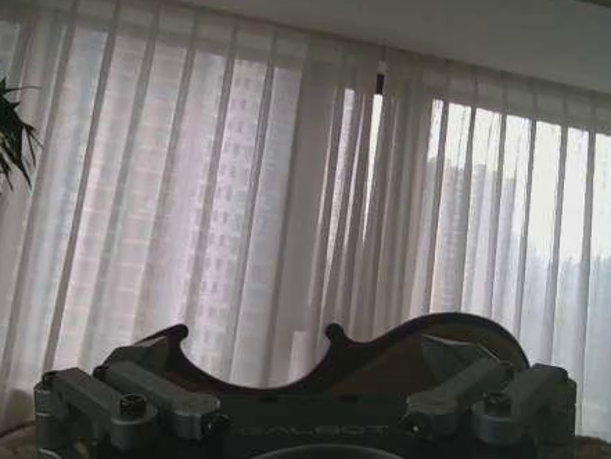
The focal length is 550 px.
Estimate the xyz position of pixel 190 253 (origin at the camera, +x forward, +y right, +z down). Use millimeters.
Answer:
(2475, -529, 107)

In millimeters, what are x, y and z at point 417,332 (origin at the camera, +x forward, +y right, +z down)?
(2046, 409, 376)

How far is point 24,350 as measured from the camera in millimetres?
2279

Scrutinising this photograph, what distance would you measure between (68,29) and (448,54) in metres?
1.794

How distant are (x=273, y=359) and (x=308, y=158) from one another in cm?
96.4

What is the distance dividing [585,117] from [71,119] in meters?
2.660

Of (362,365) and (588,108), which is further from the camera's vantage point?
(588,108)

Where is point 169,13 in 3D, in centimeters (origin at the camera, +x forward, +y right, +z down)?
(256.1, -65.3, -104.0)

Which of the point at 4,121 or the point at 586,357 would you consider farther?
the point at 586,357

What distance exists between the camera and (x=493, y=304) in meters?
2.811

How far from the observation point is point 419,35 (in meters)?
2.467

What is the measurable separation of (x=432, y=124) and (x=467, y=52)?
0.397 m

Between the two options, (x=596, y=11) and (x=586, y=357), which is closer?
(x=596, y=11)

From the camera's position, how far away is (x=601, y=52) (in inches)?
93.50

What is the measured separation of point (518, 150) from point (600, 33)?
31.56 inches

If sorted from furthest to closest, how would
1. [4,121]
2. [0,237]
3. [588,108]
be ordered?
[588,108] → [0,237] → [4,121]

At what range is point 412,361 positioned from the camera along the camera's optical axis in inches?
77.86

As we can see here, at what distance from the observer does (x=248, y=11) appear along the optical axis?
2472 millimetres

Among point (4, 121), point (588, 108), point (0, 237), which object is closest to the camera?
point (4, 121)

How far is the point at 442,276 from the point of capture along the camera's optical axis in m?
2.768

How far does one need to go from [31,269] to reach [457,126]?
2183mm

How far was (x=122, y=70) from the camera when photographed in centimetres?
248.8

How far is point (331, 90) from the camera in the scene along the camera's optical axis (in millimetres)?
2711
